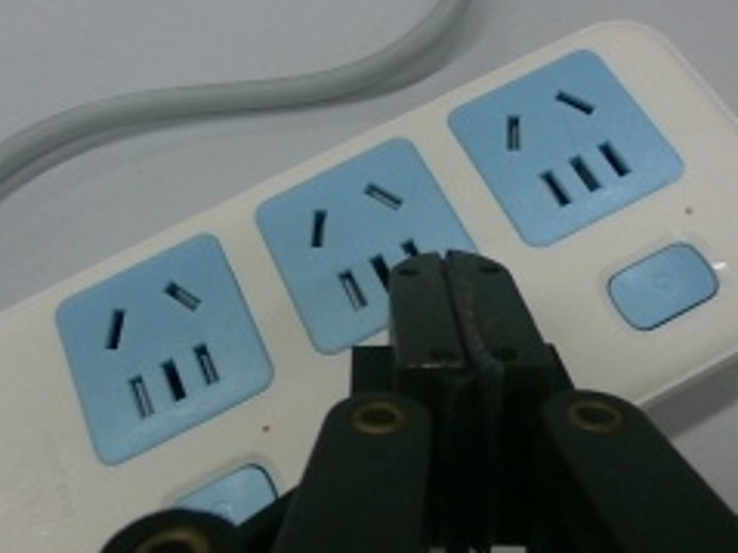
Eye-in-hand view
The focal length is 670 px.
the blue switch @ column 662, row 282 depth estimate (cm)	12
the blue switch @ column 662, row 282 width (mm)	11
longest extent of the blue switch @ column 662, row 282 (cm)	2
